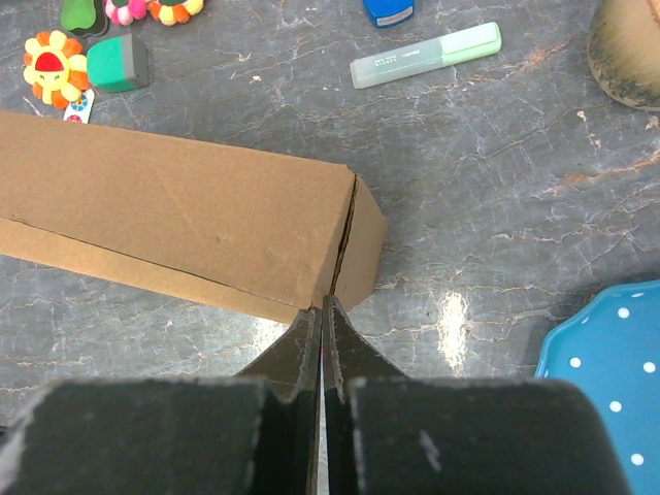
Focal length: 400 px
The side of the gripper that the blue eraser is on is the right.
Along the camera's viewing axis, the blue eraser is 32 centimetres out.
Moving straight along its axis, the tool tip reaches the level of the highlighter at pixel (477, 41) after 24 centimetres.
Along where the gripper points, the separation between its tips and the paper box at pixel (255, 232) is 2 centimetres.
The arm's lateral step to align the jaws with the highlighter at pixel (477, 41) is 12 centimetres to the right.
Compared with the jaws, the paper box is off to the left.
